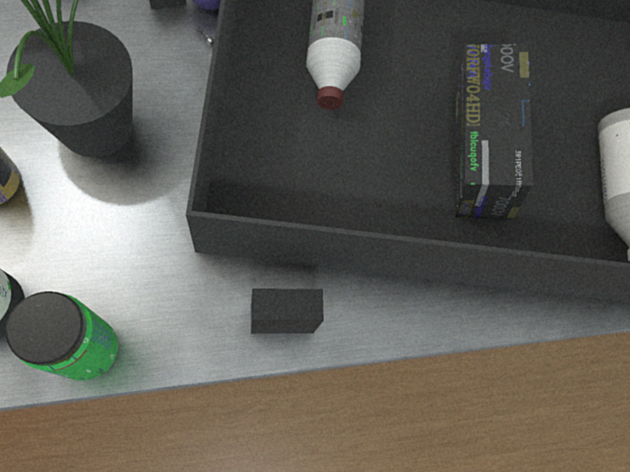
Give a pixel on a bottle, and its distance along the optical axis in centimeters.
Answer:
(335, 41), 66.8 centimeters

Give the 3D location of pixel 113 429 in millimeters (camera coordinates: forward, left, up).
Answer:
(1140, 392, -376)

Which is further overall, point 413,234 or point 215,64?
point 413,234

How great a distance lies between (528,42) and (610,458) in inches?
36.35

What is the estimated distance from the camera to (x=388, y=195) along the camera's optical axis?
686mm

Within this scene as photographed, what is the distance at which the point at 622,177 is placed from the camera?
669 mm

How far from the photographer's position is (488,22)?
782mm

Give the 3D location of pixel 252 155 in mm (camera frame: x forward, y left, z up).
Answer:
(680, 73, 94)

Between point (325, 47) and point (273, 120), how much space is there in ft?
0.338

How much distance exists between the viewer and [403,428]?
1207 millimetres

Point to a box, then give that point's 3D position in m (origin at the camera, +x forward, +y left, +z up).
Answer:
(286, 310), at (0.550, 0.027, -0.070)

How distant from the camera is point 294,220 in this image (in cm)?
66.2

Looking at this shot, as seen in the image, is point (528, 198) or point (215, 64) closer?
point (215, 64)

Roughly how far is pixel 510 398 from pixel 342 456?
1.252 ft

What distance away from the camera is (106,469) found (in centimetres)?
111.6

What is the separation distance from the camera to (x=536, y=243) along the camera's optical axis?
69.0 cm

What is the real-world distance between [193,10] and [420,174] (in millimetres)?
352

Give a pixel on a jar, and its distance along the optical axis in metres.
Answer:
(61, 336), 0.465 metres

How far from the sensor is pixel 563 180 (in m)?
0.720

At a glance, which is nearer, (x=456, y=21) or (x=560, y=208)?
(x=560, y=208)
